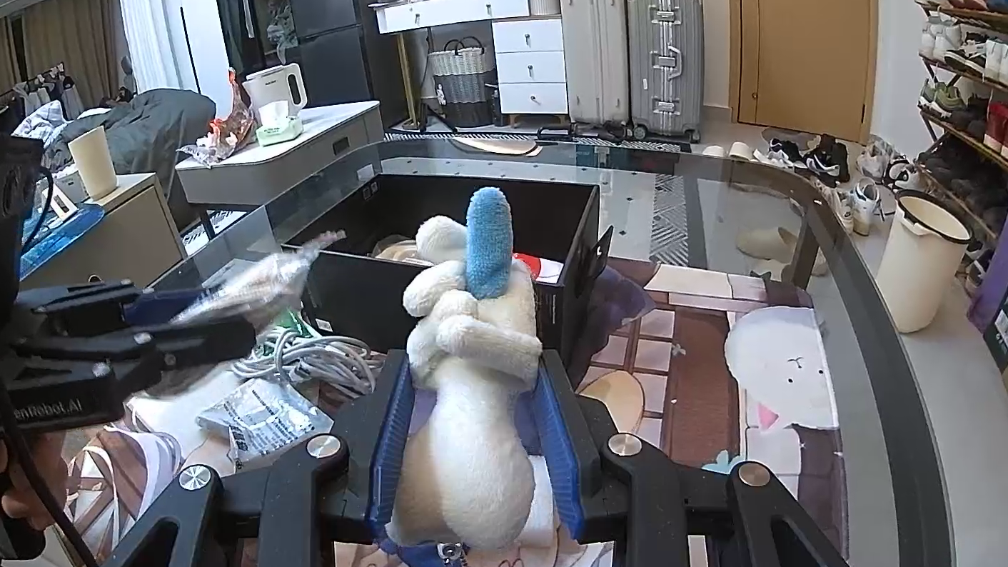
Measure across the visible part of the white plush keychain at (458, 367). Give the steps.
Actual span ≈ 3.4 cm
Edge pixels: (410, 364), (536, 372)
Apparent span = √((536 - 410)² + (372 - 364)²) = 126 px
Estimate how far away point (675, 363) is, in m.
0.239
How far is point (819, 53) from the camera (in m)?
1.643
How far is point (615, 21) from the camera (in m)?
1.682
